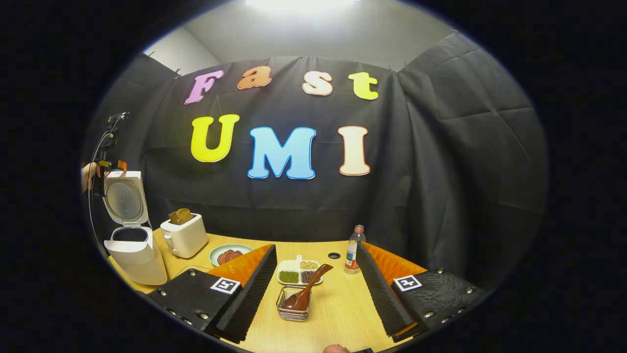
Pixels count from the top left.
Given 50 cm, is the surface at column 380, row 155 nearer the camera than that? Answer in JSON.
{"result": false}
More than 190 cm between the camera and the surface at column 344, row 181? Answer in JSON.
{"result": false}
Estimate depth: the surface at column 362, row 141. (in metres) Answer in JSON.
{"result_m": 0.791}
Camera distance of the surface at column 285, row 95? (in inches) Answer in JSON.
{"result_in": 30.3}
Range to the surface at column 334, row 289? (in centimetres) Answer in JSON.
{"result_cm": 36.4}
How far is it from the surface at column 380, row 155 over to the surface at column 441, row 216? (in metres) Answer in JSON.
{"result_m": 0.491}
